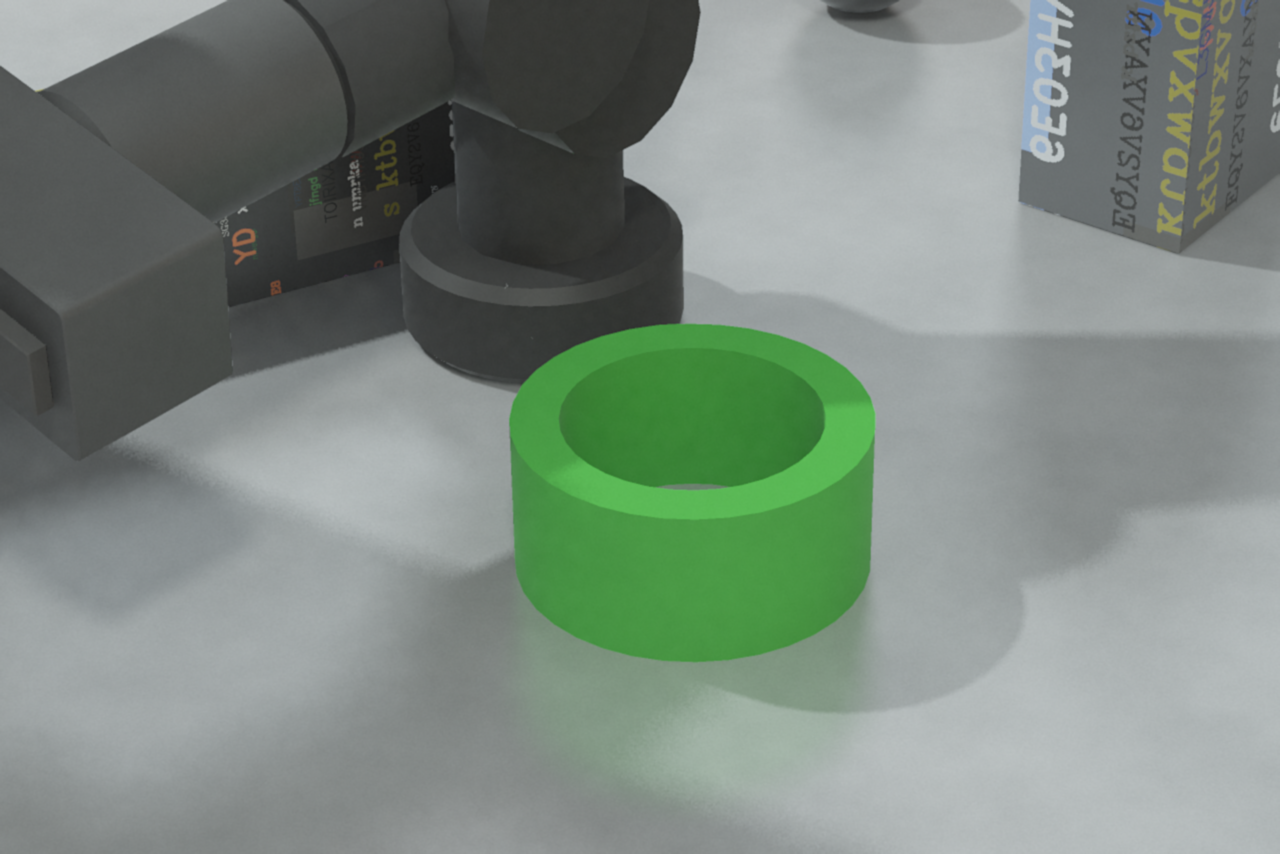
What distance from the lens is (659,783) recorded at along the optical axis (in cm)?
81.4

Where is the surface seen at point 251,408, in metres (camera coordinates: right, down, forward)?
(-0.123, -0.006, 0.974)

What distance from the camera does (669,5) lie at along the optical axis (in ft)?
3.112

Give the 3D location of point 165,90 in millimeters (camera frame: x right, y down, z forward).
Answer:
(-127, -90, 829)

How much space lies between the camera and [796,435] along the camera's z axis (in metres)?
0.906

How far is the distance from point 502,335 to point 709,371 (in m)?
0.088

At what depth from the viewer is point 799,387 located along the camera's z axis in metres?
0.897

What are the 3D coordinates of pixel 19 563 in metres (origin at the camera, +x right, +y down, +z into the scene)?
(-0.182, 0.040, 0.903)

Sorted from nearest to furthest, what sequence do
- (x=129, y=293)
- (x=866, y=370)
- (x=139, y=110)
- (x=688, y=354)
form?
1. (x=129, y=293)
2. (x=139, y=110)
3. (x=688, y=354)
4. (x=866, y=370)

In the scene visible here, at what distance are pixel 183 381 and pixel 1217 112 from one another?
401 millimetres

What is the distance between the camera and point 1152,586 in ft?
2.910

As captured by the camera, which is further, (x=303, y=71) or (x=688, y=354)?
(x=688, y=354)

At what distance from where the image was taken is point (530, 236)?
97.4 cm

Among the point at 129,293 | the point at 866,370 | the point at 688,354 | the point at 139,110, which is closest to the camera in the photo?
the point at 129,293

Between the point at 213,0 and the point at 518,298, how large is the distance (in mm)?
328

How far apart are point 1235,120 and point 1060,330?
0.351ft

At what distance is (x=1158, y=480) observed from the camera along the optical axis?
36.75 inches

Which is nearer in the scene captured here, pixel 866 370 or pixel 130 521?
pixel 130 521

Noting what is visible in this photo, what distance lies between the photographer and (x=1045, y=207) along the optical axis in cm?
107.6

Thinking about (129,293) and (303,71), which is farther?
(303,71)

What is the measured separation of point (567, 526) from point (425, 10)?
153mm

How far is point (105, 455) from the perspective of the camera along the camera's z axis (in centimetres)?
95.2

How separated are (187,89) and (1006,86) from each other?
42.1cm
